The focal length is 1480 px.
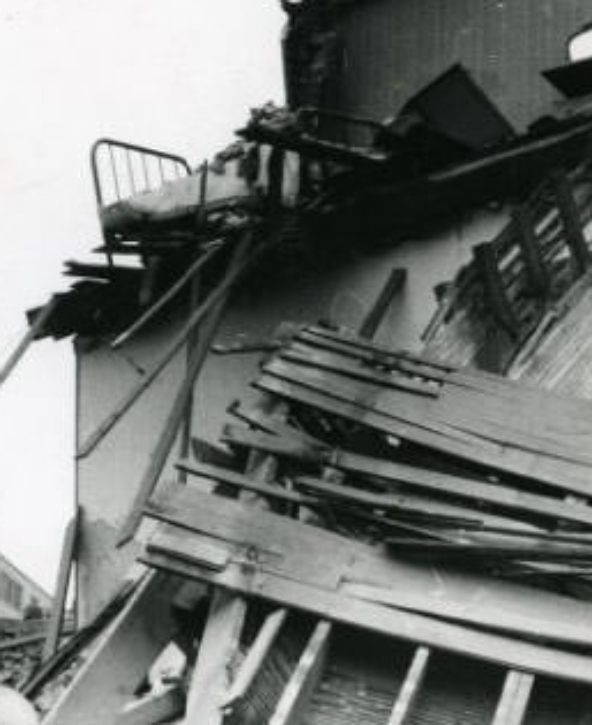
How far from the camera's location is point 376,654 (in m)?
6.80

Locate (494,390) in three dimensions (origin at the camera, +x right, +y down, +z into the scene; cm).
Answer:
(102, 14, 763)

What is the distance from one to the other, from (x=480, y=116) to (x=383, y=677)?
7.00 m

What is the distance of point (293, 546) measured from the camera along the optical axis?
7013 mm

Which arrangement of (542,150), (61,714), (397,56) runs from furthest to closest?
1. (397,56)
2. (542,150)
3. (61,714)

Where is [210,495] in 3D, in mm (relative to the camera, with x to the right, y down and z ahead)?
(-417, 654, 7191)

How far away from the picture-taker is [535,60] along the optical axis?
575 inches

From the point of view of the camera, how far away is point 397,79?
15.8 metres

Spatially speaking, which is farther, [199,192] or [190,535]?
[199,192]

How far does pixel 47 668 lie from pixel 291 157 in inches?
185

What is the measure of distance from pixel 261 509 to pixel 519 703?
159cm

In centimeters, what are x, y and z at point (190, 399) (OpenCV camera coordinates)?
(-87, 31, 1214)

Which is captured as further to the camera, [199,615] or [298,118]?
[298,118]

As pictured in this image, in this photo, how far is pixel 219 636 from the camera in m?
6.80

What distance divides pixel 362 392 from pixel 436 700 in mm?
1774

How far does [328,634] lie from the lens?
262 inches

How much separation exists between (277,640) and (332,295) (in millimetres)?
6263

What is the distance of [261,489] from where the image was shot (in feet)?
23.8

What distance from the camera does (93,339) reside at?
14.8m

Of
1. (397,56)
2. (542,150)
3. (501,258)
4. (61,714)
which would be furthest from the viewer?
(397,56)

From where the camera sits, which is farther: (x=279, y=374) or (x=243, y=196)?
(x=243, y=196)

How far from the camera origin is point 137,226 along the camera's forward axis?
502 inches

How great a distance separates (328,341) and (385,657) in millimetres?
1915
